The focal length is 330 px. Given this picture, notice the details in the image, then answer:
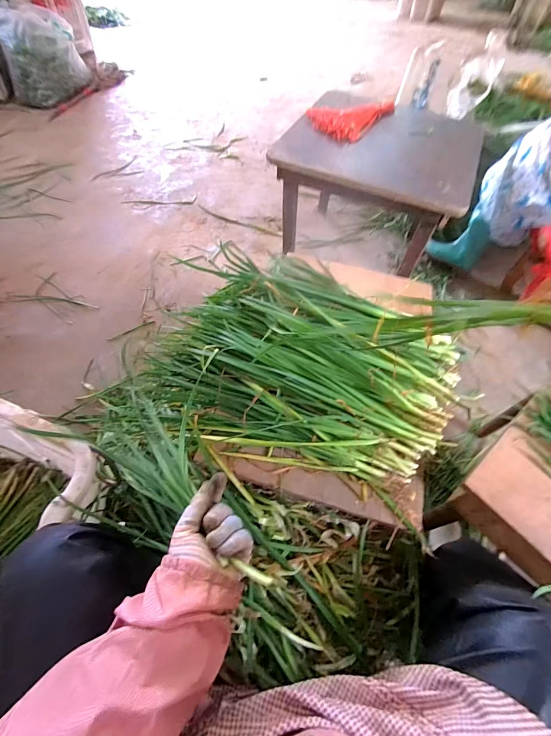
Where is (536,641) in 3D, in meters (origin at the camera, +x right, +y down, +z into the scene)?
(0.274, 0.287, 0.350)

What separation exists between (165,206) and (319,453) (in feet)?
4.765

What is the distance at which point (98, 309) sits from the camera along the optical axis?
3.829ft

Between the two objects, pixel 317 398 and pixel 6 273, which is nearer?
pixel 317 398

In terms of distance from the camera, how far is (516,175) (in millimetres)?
1075

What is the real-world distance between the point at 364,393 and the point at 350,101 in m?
1.261

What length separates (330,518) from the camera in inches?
21.34

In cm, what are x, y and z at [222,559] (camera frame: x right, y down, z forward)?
(-5.6, 20.3, 35.5)

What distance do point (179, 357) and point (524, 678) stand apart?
61.6cm

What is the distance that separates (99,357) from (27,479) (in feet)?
1.308

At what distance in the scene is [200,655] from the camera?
1.000 ft

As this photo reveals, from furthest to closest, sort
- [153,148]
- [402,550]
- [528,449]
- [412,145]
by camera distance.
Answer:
[153,148] > [412,145] > [402,550] > [528,449]

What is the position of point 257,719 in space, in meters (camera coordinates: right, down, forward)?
(-0.018, 0.347, 0.331)

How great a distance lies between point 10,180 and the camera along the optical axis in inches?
62.98

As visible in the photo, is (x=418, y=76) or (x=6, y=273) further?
(x=418, y=76)

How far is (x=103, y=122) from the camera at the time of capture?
80.52 inches

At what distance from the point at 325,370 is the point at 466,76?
5.290 ft

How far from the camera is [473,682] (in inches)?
13.58

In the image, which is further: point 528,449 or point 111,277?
point 111,277

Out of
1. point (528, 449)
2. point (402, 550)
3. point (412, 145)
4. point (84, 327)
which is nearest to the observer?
point (528, 449)

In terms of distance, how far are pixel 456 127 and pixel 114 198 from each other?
4.662 feet

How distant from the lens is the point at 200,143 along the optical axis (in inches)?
74.87

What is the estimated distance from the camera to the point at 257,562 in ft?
1.568
